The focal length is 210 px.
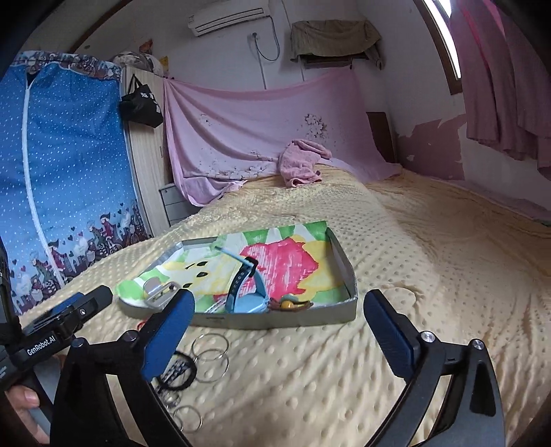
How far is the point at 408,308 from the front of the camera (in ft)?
0.683

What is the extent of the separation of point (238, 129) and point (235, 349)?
5.515ft

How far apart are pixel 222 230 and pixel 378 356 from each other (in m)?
0.517

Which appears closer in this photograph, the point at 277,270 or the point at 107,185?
the point at 277,270

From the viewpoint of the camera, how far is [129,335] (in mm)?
61

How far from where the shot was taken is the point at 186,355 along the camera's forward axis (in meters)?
0.193

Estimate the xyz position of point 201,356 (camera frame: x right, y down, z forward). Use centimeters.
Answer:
(-8.4, 13.8, 19.5)

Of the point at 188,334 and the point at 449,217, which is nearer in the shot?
the point at 188,334

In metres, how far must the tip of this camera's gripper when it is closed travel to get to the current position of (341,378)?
0.111

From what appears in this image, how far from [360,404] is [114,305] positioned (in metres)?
0.394

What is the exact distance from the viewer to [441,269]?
1.129 ft

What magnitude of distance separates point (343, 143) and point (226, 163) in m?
0.920

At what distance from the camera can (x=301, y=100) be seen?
1.499m

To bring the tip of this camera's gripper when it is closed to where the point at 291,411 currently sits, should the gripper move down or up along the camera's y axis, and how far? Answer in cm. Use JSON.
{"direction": "down", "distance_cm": 11.0}

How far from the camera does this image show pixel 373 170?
1331mm

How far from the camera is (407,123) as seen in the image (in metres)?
1.213

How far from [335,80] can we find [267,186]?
3.829ft

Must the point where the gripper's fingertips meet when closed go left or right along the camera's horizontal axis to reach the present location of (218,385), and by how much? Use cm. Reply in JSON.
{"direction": "left", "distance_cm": 5.7}

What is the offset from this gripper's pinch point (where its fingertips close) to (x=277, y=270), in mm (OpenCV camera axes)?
(0, 30, 234)

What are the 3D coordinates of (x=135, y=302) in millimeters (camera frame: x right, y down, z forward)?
(-233, 117, 277)

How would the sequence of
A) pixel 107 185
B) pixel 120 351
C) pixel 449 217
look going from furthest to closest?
1. pixel 107 185
2. pixel 449 217
3. pixel 120 351

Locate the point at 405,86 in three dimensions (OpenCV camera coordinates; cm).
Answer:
(92.1, -104.8, 103.5)

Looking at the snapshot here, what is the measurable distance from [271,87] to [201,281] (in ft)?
5.844

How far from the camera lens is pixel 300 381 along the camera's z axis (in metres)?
0.155

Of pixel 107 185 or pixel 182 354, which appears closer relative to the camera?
pixel 182 354

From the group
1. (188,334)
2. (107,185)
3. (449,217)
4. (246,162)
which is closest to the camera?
(188,334)

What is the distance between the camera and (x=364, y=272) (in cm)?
31.1
